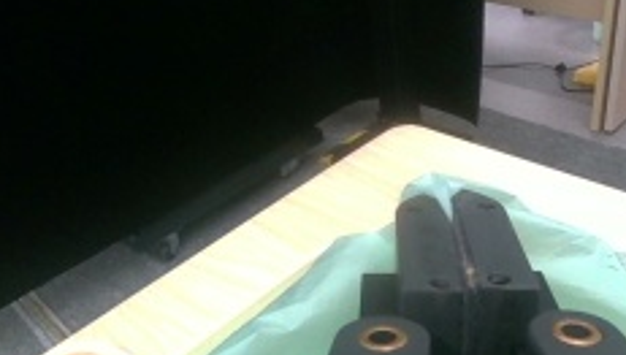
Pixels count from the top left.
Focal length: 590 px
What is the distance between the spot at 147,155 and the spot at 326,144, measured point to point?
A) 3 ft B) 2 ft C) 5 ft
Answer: B) 2 ft
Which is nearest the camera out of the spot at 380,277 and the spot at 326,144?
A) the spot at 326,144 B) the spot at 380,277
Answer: B) the spot at 380,277
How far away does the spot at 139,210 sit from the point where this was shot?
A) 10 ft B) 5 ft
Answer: B) 5 ft
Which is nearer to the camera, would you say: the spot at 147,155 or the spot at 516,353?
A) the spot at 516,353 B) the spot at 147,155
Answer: A) the spot at 516,353
